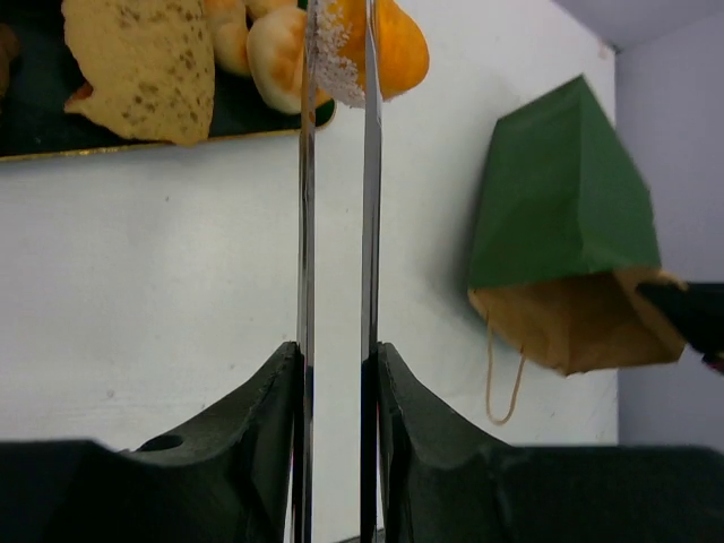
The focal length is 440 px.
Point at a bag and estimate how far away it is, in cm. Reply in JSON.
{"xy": [567, 246], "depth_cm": 38.2}
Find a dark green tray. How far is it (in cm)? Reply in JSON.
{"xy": [36, 129], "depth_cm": 27.7}
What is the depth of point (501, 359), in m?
0.56
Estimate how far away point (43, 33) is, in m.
0.28
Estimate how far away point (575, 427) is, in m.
0.66
